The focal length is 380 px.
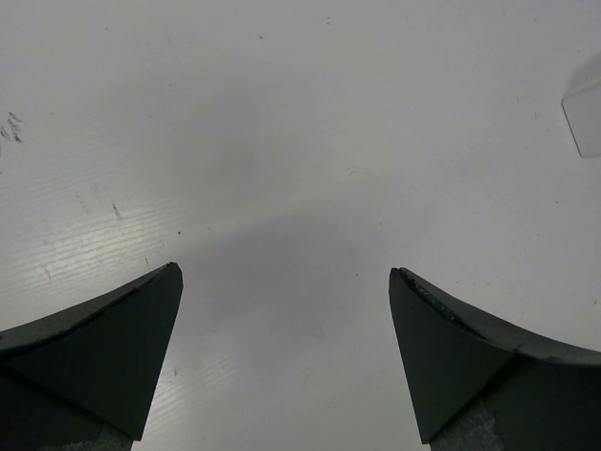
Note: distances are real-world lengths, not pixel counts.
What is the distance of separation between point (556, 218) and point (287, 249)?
386 mm

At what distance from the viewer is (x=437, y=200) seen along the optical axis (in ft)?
1.470

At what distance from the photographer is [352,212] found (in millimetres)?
411

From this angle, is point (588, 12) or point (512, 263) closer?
point (512, 263)

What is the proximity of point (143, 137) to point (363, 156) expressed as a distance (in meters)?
0.228

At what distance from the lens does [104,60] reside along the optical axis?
339 mm

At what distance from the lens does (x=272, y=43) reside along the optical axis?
1.284 ft

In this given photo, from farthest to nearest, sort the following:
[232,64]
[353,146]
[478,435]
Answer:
[353,146]
[232,64]
[478,435]

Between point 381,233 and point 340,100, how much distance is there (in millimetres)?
154

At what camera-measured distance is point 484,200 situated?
18.54 inches

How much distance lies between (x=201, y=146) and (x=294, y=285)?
0.546 feet

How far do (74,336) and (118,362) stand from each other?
0.023 m

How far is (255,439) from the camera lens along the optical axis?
0.366 metres

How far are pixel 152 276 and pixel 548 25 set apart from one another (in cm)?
63.5

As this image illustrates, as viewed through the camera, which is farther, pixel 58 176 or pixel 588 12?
pixel 588 12

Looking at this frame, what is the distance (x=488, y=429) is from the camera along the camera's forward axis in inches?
2.86

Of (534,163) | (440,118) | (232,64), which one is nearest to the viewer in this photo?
(232,64)

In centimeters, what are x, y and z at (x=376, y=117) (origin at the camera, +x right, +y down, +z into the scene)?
(8.6, -12.3, 42.6)

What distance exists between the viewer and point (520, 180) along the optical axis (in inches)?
19.34

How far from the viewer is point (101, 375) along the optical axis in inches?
3.62

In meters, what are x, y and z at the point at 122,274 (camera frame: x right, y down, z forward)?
(-0.161, 0.044, 0.335)

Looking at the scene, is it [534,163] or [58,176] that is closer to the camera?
[58,176]

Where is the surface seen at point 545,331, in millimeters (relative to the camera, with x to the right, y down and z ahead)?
(325, 141, 493)
